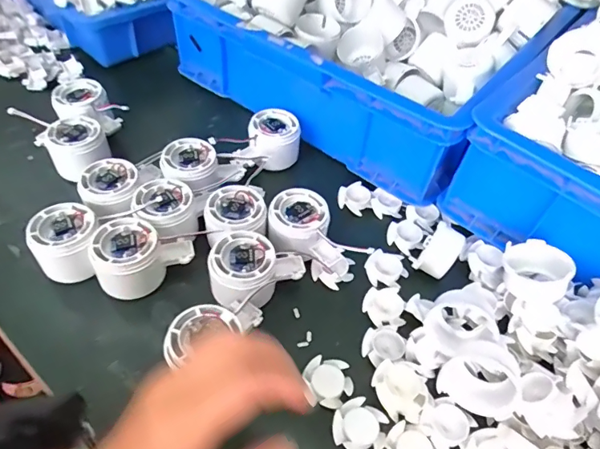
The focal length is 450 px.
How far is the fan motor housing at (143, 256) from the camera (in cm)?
40.4
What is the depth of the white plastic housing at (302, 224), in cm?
43.7
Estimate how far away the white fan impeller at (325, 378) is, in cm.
36.2
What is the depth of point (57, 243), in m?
0.382
